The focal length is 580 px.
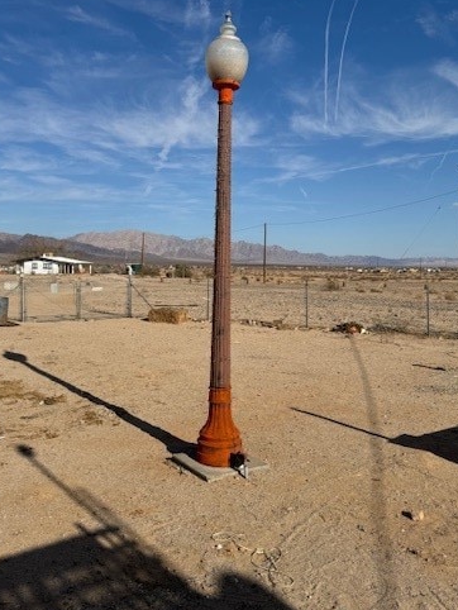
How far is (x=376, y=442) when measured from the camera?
726cm

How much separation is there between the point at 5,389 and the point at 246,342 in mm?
7033

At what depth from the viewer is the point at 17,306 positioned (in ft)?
90.7

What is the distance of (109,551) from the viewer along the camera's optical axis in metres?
4.48

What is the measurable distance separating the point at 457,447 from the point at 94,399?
532cm

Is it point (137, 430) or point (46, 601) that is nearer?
point (46, 601)

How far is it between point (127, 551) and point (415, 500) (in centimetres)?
267

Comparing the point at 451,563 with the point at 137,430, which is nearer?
the point at 451,563

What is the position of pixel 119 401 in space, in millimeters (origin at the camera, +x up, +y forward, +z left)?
(-1518, 9192, 1722)

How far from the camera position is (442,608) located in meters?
3.87

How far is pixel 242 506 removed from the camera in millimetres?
5334

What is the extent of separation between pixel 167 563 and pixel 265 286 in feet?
157

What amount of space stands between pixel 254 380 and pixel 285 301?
858 inches

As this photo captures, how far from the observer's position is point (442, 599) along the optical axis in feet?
13.0

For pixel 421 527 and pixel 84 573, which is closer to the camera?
pixel 84 573

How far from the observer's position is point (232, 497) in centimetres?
553

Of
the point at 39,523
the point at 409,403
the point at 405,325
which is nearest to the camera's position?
the point at 39,523

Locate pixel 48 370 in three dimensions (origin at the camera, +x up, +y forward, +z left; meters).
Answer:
(-1.29, 11.52, 3.57)

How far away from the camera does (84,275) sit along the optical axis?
78.7m

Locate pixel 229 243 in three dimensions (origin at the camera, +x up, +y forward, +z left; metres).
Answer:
(0.64, 6.08, -0.01)

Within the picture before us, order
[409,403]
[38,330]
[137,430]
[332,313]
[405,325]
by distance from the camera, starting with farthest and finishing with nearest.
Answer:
[332,313], [405,325], [38,330], [409,403], [137,430]

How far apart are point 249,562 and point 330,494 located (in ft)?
4.88

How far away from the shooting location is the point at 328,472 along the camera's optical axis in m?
6.22
